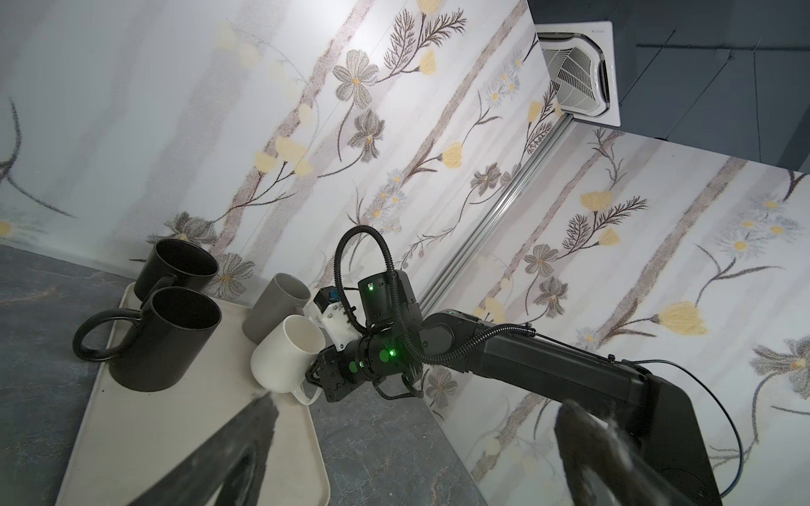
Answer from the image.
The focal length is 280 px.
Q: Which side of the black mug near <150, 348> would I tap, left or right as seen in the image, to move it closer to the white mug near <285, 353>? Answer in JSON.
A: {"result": "left"}
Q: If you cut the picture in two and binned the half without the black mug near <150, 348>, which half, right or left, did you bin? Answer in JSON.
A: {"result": "right"}
